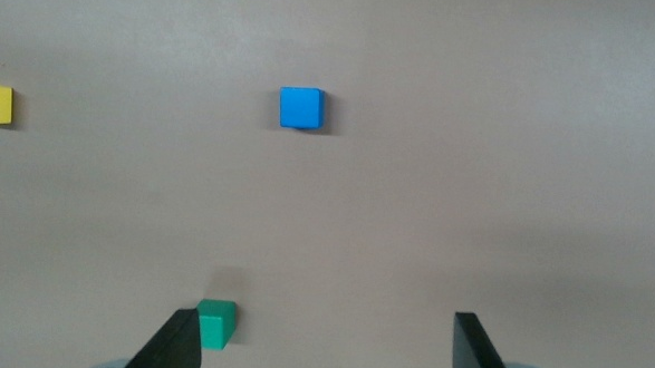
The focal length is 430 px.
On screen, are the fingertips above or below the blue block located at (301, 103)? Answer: The fingertips appear below the blue block located at (301, 103) in the photo.
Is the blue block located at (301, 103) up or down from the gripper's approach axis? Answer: Shift up.
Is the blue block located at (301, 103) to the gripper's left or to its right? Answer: I'm going with left.
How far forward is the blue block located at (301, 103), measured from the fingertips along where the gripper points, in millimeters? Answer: 396 millimeters forward.
